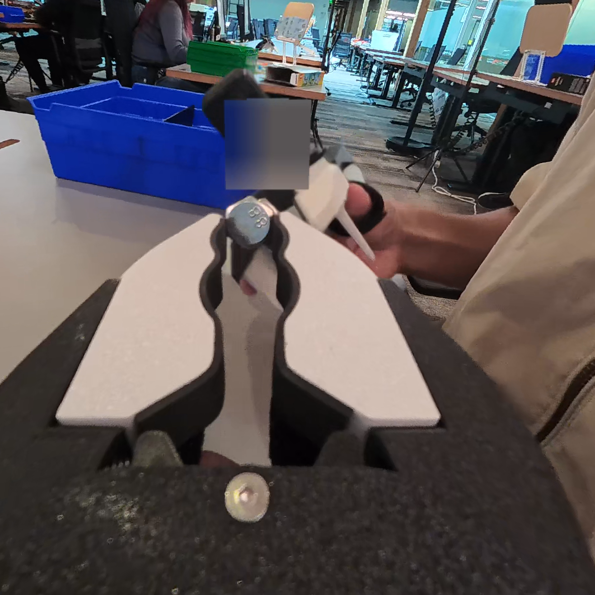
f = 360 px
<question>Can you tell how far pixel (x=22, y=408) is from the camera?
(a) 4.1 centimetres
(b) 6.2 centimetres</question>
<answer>b</answer>
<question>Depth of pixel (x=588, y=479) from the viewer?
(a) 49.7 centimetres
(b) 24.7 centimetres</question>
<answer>b</answer>
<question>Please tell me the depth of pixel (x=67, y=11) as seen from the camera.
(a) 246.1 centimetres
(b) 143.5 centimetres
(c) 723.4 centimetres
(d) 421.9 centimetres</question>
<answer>a</answer>
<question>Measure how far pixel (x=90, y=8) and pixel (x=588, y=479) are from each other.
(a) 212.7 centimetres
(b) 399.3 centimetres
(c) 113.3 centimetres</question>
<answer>b</answer>
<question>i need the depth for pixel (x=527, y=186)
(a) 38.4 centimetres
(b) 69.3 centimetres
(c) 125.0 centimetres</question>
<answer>a</answer>
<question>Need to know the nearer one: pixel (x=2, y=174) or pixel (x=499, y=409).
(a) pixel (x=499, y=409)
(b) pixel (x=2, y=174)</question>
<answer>a</answer>
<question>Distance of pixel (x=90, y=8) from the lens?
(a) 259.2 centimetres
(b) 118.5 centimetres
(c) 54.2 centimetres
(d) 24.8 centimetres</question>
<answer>a</answer>
